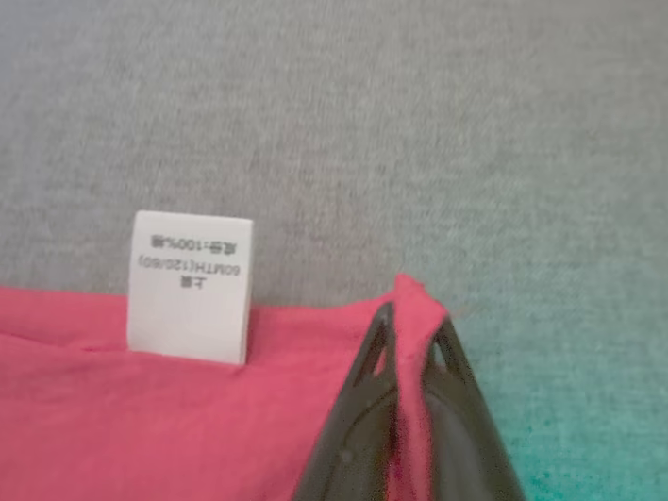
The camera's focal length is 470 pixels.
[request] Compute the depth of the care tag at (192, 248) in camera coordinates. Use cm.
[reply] That's 10.1 cm.
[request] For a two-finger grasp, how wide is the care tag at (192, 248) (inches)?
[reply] Just about 1.1 in.
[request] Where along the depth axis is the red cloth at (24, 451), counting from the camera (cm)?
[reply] Somewhere near 10.1 cm.
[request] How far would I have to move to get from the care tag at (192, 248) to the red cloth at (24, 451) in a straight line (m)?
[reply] Approximately 0.059 m.
